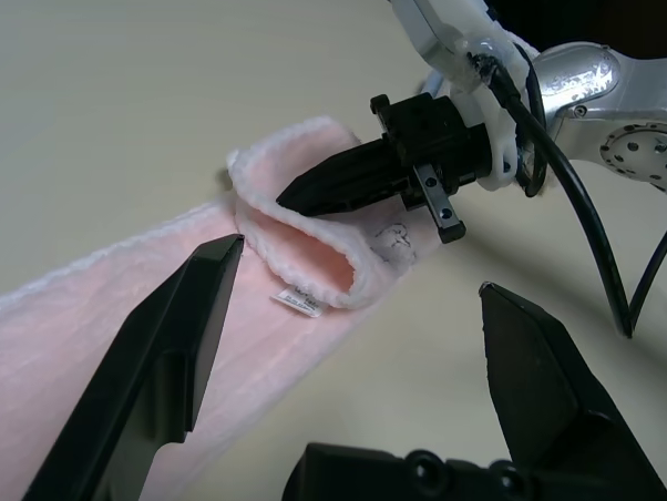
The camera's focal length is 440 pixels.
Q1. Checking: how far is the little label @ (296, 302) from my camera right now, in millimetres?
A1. The range from the camera to the little label @ (296, 302) is 253 mm.

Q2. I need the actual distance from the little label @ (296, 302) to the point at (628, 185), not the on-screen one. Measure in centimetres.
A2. As the crow flies, the little label @ (296, 302) to the point at (628, 185) is 46.5 cm.

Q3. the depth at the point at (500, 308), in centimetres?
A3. The distance from the camera to the point at (500, 308) is 11.4 cm.

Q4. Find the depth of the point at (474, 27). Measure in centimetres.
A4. The camera is separated from the point at (474, 27) by 21.1 cm.

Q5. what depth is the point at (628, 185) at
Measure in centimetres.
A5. The z-distance from the camera to the point at (628, 185) is 51.1 cm.

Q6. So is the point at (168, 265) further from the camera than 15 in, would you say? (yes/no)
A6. no

